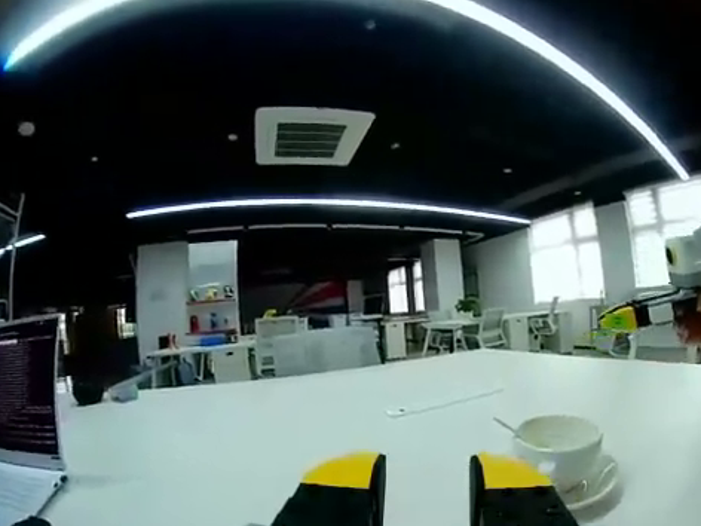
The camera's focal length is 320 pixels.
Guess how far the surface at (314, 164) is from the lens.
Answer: 3044mm from the camera.
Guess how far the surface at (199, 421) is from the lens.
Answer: 591mm from the camera.
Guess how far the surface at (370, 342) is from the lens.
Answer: 1323mm from the camera.
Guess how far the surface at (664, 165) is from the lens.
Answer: 2471mm from the camera.
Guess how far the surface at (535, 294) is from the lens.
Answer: 5337mm from the camera.
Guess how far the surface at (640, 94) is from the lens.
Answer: 1584mm from the camera.
